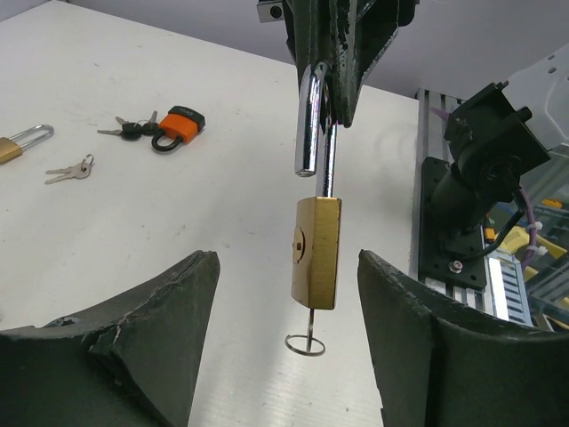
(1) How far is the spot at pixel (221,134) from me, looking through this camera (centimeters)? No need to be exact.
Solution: ~46 centimetres
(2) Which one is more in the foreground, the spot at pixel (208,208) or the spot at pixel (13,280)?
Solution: the spot at pixel (13,280)
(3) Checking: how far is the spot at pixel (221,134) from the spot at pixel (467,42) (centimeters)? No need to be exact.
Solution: ~43 centimetres
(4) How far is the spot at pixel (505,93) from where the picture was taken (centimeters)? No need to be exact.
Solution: ~31 centimetres
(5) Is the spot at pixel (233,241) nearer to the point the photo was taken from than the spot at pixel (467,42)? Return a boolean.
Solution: true
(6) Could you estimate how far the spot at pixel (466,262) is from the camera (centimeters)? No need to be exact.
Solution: ~37 centimetres
